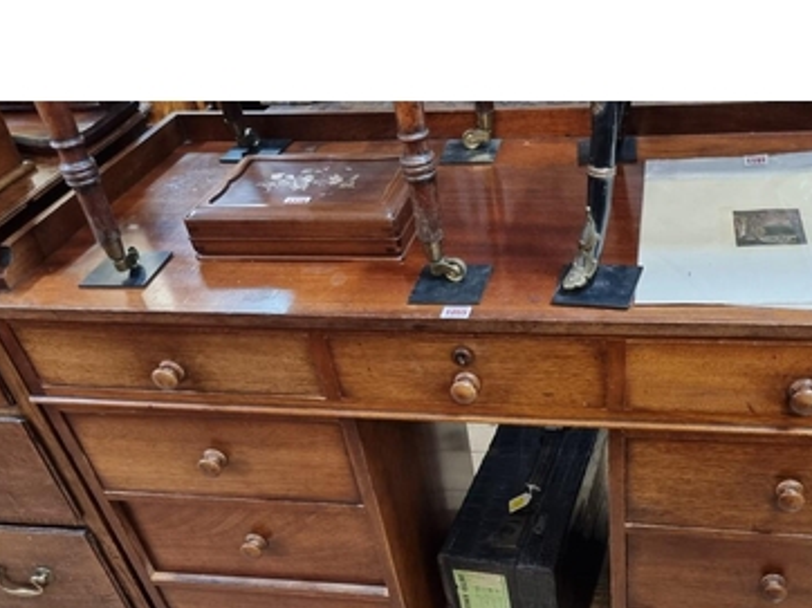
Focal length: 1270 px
The estimated length of the hinged lid of wooden box is 0.3 metres.
The picture puts the hinged lid of wooden box at a depth of 1.6 metres.
